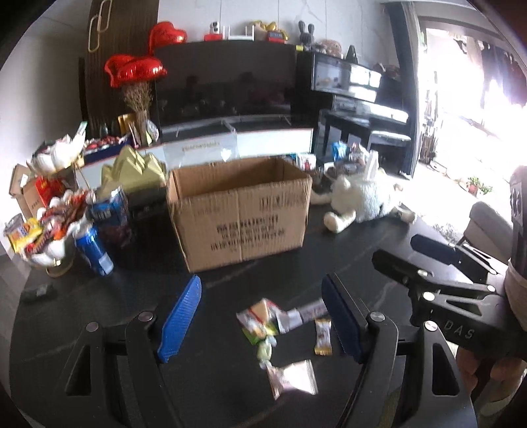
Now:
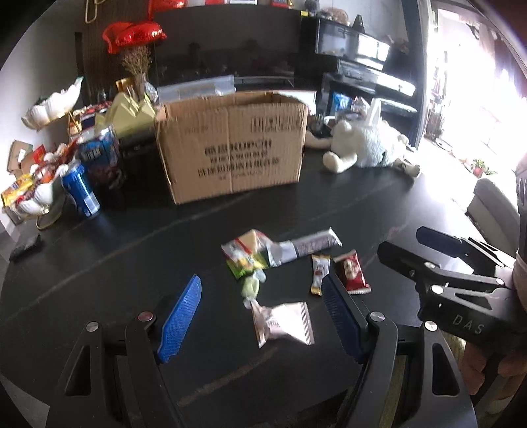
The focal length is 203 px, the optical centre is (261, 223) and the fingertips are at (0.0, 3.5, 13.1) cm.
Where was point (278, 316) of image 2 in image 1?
[289, 375]
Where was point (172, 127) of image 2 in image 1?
[185, 209]
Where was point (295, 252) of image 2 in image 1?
[301, 319]
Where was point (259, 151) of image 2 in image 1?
[266, 226]
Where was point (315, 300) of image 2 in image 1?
[317, 358]
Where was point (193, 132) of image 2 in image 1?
[206, 213]
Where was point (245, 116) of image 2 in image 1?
[253, 197]
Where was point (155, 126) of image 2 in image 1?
[170, 208]
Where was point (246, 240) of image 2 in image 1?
[258, 311]
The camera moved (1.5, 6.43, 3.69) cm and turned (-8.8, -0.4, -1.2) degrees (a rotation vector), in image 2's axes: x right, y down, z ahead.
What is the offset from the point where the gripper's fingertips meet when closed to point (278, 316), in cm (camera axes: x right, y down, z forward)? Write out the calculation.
In image 1: (289, 375)
Lens distortion: too large to triangulate
Depth by eye: about 19.4 cm
Right of the camera: about 1.9 cm
Down from the camera: about 9.6 cm
From the fingertips = (right, down, depth) - fingertips = (1.9, 9.6, 19.4) - (0.0, 3.5, 13.1) = (1.9, 6.1, 6.3) cm
Is that point where the fingertips would close? no
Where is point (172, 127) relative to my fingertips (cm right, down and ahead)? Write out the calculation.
In image 1: (185, 209)
Lens distortion: too large to triangulate
Depth by eye: about 23.2 cm
Right of the camera: about -12.0 cm
Down from the camera: about -12.9 cm
From the fingertips = (right, down, depth) - fingertips = (-12.0, -12.9, 23.2) - (0.0, 3.5, 13.1) = (-12.0, -16.4, 10.1) cm
Is that point where the fingertips would close? no
